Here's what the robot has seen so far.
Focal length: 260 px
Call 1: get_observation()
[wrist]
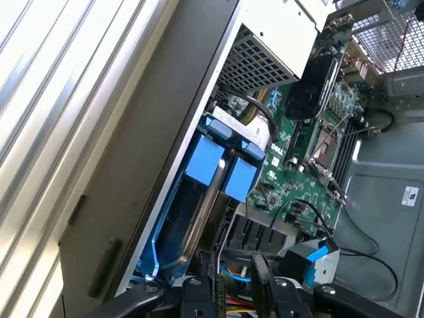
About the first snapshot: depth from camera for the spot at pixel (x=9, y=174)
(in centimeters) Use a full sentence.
The depth at the spot at pixel (x=9, y=174) is 23.8 cm.
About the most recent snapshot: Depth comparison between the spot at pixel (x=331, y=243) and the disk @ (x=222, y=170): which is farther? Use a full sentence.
Out of the spot at pixel (x=331, y=243) and the disk @ (x=222, y=170), the one further from the camera is the spot at pixel (x=331, y=243).
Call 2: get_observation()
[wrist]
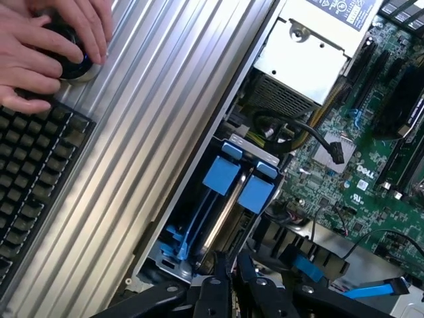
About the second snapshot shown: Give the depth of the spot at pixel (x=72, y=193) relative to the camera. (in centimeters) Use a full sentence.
The distance between the lens and the spot at pixel (x=72, y=193) is 36.5 cm.
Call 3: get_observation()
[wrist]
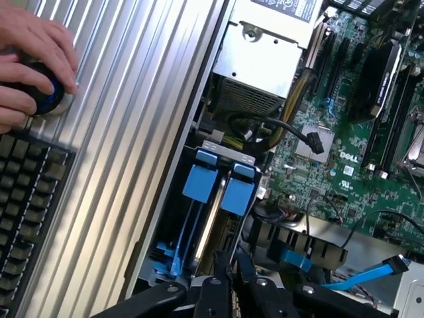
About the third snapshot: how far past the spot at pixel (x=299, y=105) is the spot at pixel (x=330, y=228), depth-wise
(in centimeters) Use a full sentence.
Along the optical axis, the spot at pixel (x=330, y=228) is offset behind the spot at pixel (x=299, y=105) by 9.6 cm.
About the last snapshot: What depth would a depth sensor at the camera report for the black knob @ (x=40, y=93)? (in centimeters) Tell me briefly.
The black knob @ (x=40, y=93) is at a depth of 32.0 cm.
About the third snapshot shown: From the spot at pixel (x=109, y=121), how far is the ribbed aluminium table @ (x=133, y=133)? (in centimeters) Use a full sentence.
The direct distance between the spot at pixel (x=109, y=121) and the ribbed aluminium table @ (x=133, y=133) works out to 3.8 cm.
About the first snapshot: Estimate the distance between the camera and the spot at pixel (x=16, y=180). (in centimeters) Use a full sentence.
The spot at pixel (x=16, y=180) lies at roughly 24.2 cm from the camera.
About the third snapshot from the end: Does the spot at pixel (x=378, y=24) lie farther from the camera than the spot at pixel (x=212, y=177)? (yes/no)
yes
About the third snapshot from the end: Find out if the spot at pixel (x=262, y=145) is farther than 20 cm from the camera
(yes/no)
yes
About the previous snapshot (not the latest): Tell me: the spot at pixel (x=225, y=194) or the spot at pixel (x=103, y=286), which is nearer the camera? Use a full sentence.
From the camera's viewpoint, the closer of the spot at pixel (x=225, y=194) and the spot at pixel (x=103, y=286) is the spot at pixel (x=225, y=194).
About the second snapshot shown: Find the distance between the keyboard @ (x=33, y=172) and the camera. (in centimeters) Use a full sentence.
The range from the camera to the keyboard @ (x=33, y=172) is 32.5 cm.
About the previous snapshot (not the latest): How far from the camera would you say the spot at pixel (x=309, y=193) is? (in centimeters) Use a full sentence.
The spot at pixel (x=309, y=193) lies at roughly 35.3 cm from the camera.
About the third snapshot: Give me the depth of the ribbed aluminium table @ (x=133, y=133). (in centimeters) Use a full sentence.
From the look of it, the ribbed aluminium table @ (x=133, y=133) is 36.9 cm from the camera.
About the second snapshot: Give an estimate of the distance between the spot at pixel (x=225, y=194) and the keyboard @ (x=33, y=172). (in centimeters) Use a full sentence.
The distance from the spot at pixel (x=225, y=194) to the keyboard @ (x=33, y=172) is 25.8 cm.
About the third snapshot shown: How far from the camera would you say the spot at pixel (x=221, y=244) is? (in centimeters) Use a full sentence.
The spot at pixel (x=221, y=244) is at a depth of 21.3 cm.
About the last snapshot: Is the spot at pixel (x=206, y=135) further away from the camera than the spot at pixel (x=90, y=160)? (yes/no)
no
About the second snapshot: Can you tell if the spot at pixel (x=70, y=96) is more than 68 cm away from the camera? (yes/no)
no
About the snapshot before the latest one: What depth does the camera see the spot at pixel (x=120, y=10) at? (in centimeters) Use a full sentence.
The estimated depth of the spot at pixel (x=120, y=10) from the camera is 36.3 cm.
